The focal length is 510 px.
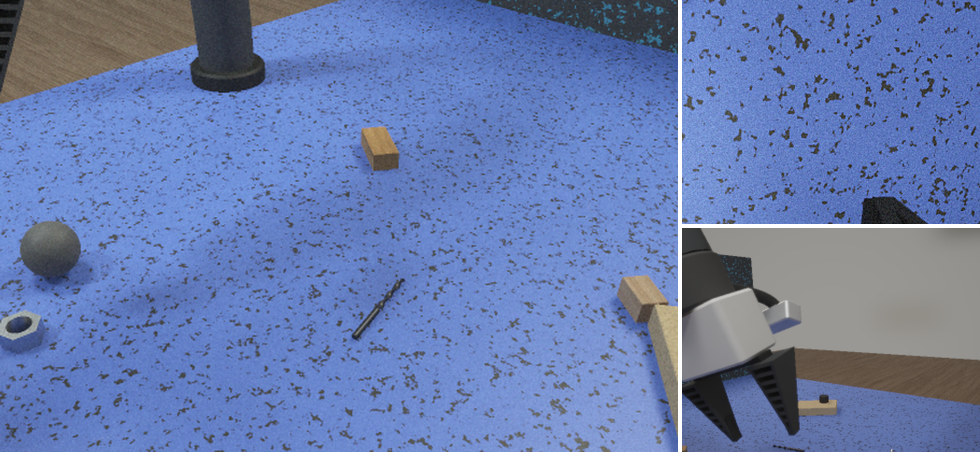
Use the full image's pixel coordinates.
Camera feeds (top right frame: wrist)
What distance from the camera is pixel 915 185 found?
13.03 inches

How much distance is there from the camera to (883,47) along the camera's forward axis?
29.9 cm

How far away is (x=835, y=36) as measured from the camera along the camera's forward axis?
0.285 metres

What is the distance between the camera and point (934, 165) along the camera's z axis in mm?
333

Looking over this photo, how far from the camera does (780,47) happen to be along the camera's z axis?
0.273m
